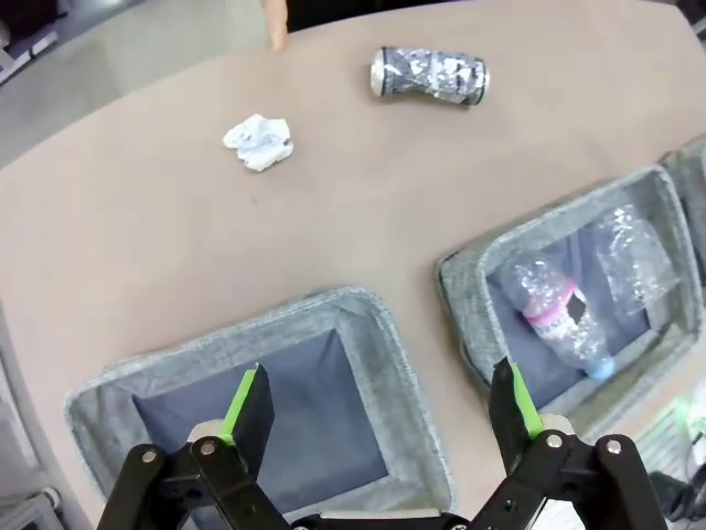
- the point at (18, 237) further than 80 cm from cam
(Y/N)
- N
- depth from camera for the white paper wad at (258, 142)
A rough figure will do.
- 36 cm or so.
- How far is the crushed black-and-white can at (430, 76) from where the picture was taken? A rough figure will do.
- Roughly 35 cm from the viewpoint.
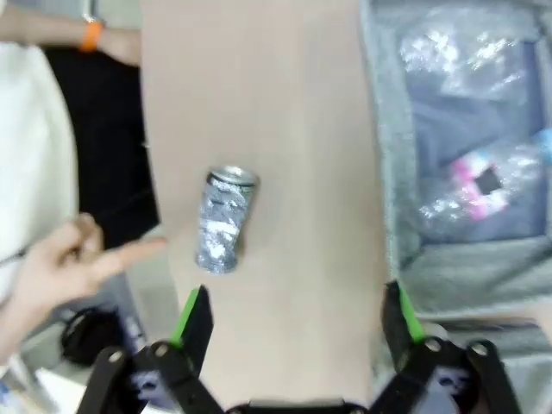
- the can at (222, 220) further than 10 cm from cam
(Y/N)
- Y
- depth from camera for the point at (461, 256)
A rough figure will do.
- 28 cm or so.
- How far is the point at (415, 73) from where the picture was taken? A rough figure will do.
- Roughly 24 cm from the viewpoint.
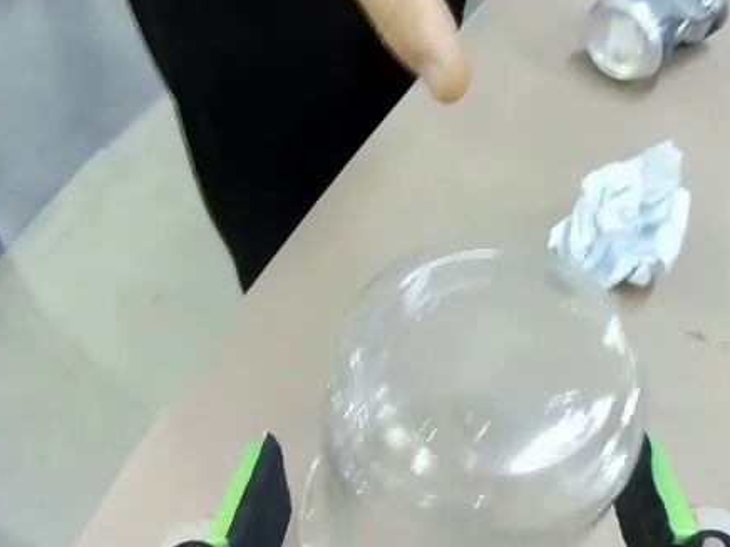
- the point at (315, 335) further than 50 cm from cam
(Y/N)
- N
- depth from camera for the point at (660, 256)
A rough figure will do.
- 22 cm or so.
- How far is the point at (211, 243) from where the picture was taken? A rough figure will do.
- Roughly 141 cm from the viewpoint.
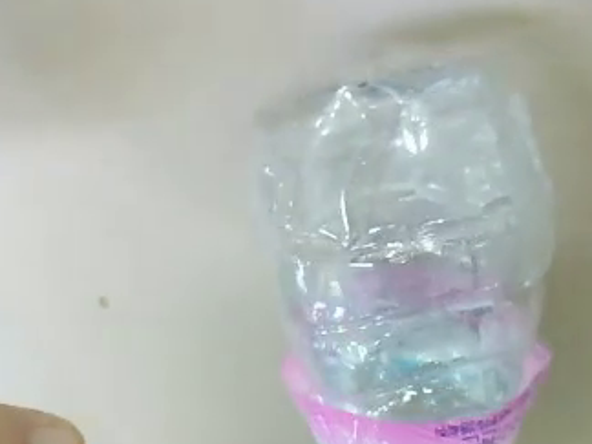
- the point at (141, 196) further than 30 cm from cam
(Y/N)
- N
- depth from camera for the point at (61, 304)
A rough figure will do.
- 19 cm or so.
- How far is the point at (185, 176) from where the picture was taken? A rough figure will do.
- Roughly 16 cm from the viewpoint.
